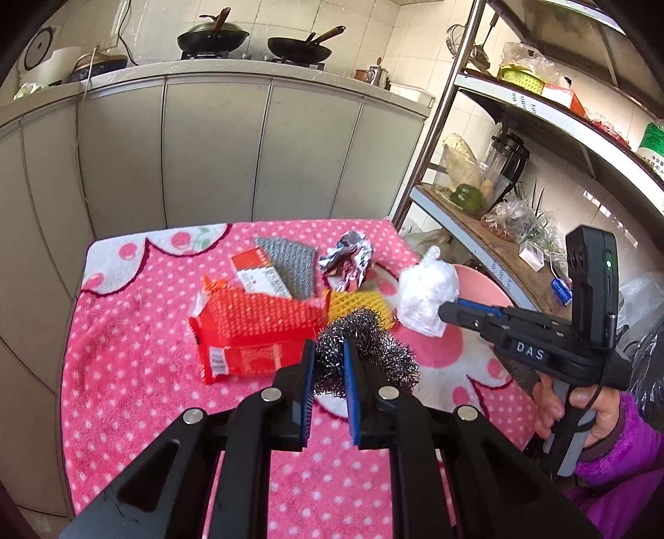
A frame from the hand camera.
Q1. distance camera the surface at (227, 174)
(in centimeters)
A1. 91.1 cm

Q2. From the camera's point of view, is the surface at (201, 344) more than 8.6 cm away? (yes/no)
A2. yes

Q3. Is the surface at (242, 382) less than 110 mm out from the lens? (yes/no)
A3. no

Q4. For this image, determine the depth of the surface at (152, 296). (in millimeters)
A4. 242 mm

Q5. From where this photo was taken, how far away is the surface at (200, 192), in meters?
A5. 0.911 m

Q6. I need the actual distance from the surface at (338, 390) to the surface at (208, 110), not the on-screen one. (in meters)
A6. 0.986 m

